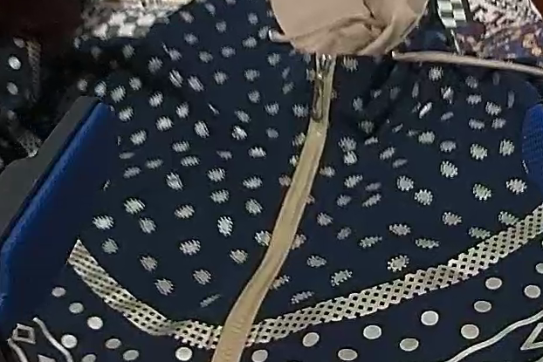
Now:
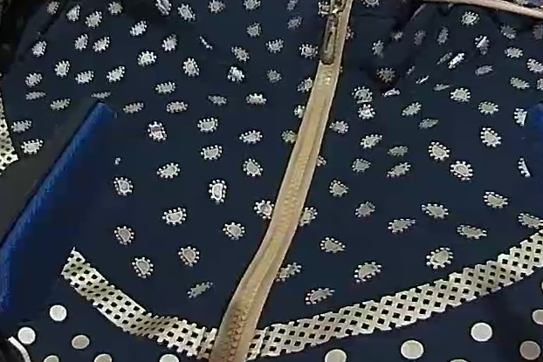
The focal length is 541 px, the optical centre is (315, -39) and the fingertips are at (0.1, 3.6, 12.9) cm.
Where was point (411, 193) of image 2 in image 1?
[380, 218]
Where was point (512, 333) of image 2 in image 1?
[456, 318]
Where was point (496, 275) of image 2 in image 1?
[445, 275]
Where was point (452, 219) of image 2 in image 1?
[413, 235]
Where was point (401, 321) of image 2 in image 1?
[364, 311]
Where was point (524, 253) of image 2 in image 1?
[471, 258]
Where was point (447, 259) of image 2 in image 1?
[404, 264]
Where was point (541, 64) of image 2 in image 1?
[497, 106]
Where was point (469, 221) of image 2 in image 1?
[426, 235]
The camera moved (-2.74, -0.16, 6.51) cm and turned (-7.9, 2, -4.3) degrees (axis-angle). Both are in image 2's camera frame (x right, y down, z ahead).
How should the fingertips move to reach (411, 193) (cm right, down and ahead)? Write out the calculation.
In image 1: (380, 218)
Lens distortion: large, but it has little effect on this depth
With the camera's turn undone = (380, 218) rotated by (7.9, -2, 4.3) degrees = (342, 134)
Parallax in x = 342 − 411 = -69 px
Pixels from centre = 342 − 315 = 27 px
Depth = (focal length × move right − pixels from centre × move ahead) ÷ parallax = (541 × (-2.74) − 27 × 6.51) ÷ (-69) = (-1482.34 − 175.77) ÷ (-69) = -1658.11 ÷ (-69) = 24.0 cm
Right of the camera ≈ 4.6 cm
Down from the camera ≈ 11.2 cm
From the fingertips = (right, down, depth) − fingertips = (4.6, 11.2, 24.0) − (0.1, 3.6, 12.9) = (4.5, 7.6, 11.1) cm
If I closed now, would that point be between the fingertips? no
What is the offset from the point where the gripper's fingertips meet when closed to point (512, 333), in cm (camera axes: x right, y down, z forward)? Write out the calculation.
In image 1: (456, 318)
Lens distortion: too large to triangulate
Depth ≈ 15.4 cm
Right of the camera ≈ 7.3 cm
Down from the camera ≈ 13.7 cm
From the fingertips = (right, down, depth) − fingertips = (7.3, 13.7, 15.4) − (0.1, 3.6, 12.9) = (7.2, 10.1, 2.5) cm
If I closed now, would that point be between the fingertips? no
